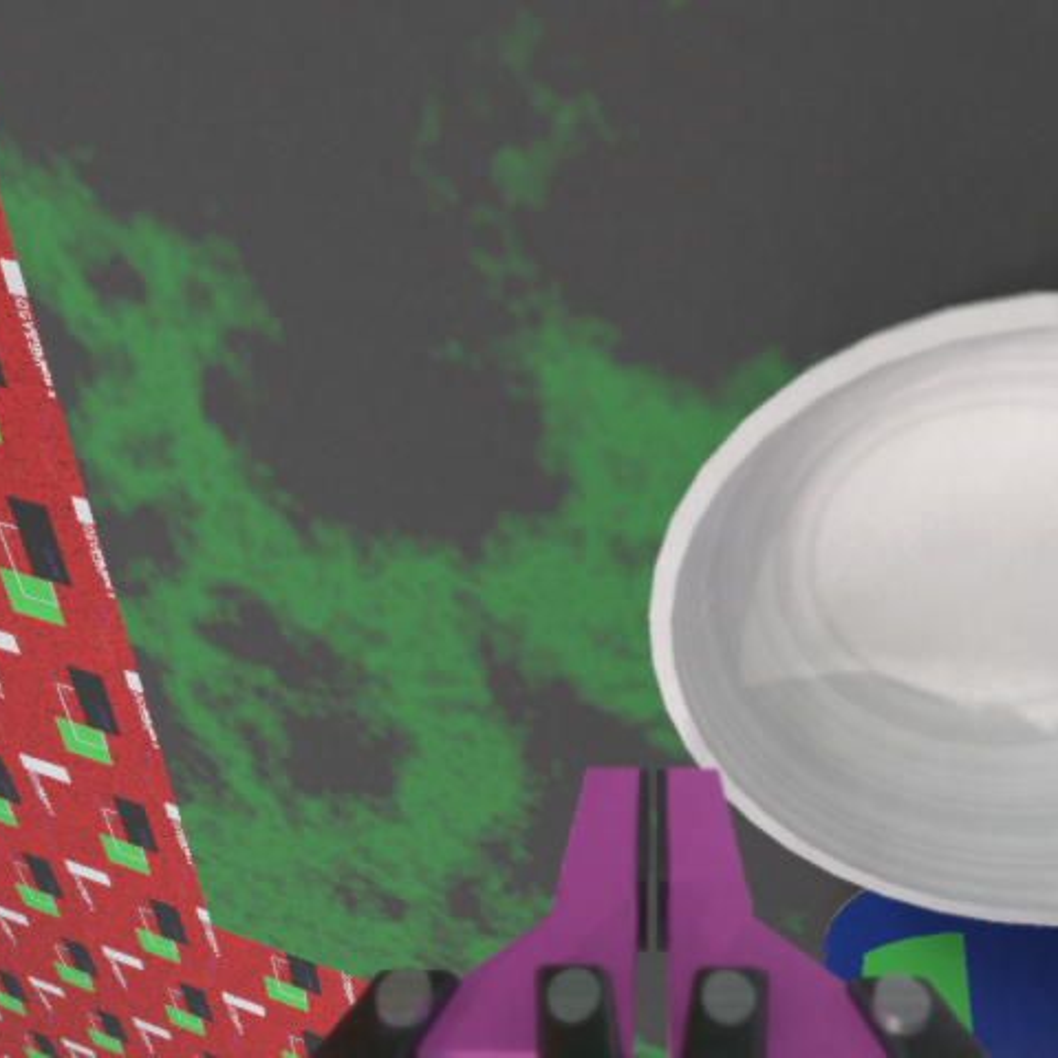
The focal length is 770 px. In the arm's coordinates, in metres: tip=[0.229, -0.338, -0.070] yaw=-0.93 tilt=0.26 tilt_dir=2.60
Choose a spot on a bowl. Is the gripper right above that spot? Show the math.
Bowl: at (1028, 609)
Going straight down, the gripper lands at: (681, 713)
Error right in the image ≈ 0.049 m
Error up in the image ≈ 0.009 m
Image right, in the arm's axes = (cos(yaw), sin(yaw)) = (cos(-0.93), sin(-0.93)) = (0.598, -0.802)
Image up, in the arm's axes = (-sin(yaw), cos(yaw)) = (0.802, 0.598)
Move = error right × image right + error up × image up = 0.049 × (0.598, -0.802) + 0.009 × (0.802, 0.598) = (0.037, -0.034) m
Target = tip + move = (0.229, -0.338) + (0.037, -0.034) = (0.266, -0.372) m
Length of the move = √(0.037² + (-0.034)²) = 0.050 m
Lined up (within 0.02 m)? 0.050 ≥ 0.02, so no
